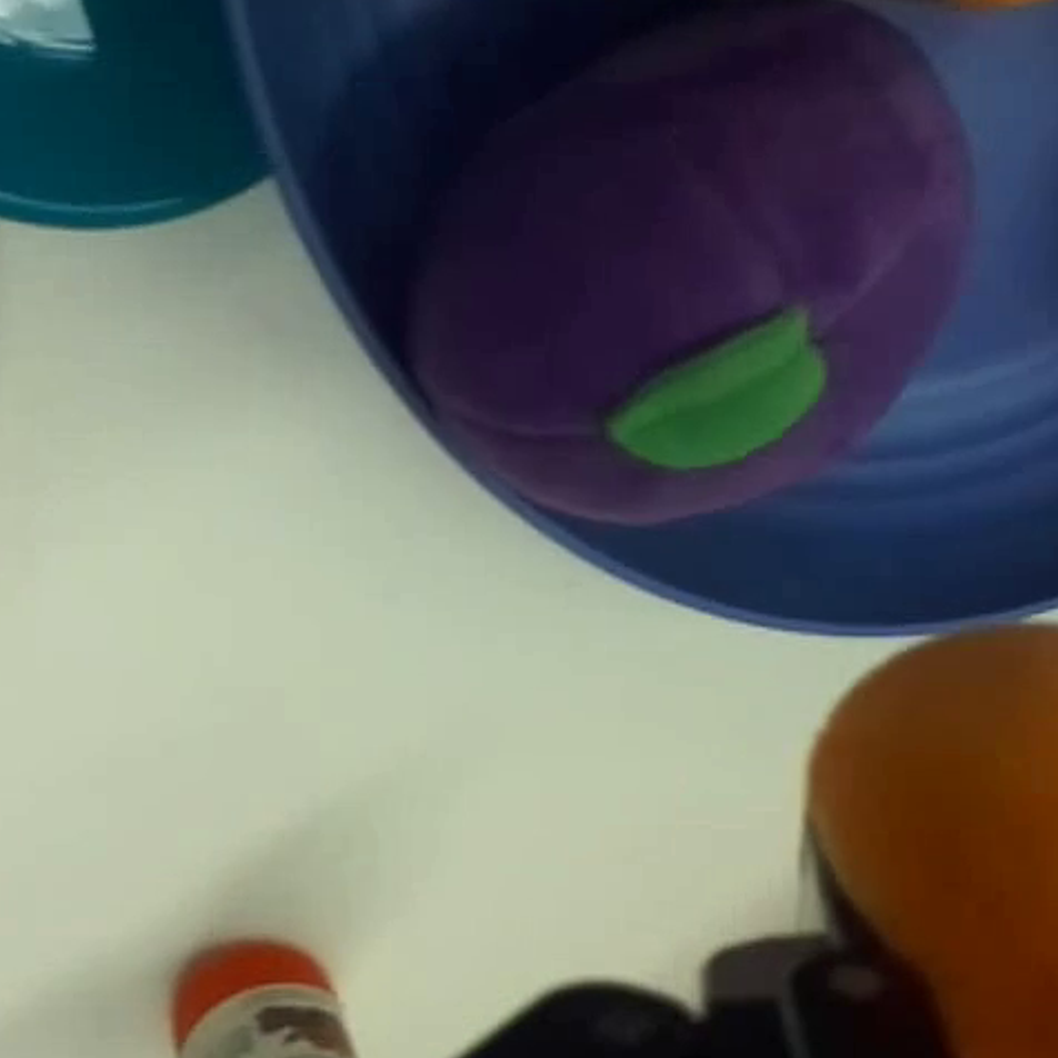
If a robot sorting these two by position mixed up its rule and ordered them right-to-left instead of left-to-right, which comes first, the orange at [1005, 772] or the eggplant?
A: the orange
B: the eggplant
A

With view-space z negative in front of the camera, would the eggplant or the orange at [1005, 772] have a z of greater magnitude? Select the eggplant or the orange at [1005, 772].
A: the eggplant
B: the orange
A

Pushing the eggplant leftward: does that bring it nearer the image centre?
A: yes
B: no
A

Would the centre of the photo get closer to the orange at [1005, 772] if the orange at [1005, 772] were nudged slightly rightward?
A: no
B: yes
A

